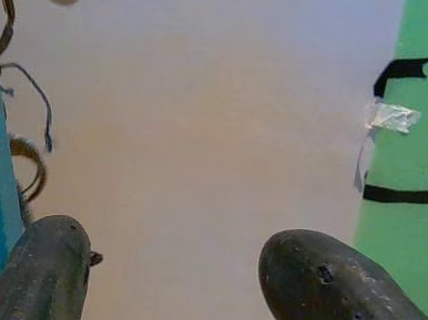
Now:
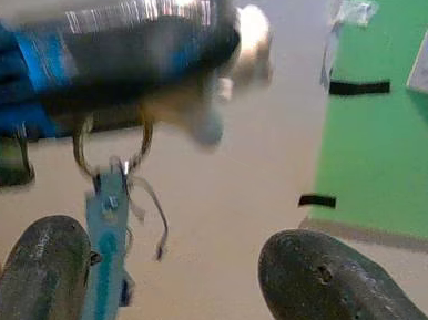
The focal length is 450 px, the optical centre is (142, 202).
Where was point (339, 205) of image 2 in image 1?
hidden
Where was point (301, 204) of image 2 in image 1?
hidden
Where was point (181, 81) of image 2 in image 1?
moved
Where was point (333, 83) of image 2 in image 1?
[368, 187]
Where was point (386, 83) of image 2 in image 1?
out of view
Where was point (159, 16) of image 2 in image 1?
moved
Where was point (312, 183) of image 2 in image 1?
hidden
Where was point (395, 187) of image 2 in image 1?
out of view
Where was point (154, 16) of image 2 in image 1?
moved
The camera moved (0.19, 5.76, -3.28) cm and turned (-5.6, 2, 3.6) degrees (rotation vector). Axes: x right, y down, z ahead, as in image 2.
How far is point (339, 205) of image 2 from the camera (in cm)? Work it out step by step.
Same point in image 1: hidden, so can't triangulate
Estimated depth: about 56.2 cm
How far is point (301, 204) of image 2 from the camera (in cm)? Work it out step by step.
Same point in image 1: hidden, so can't triangulate
Estimated depth: about 58.3 cm
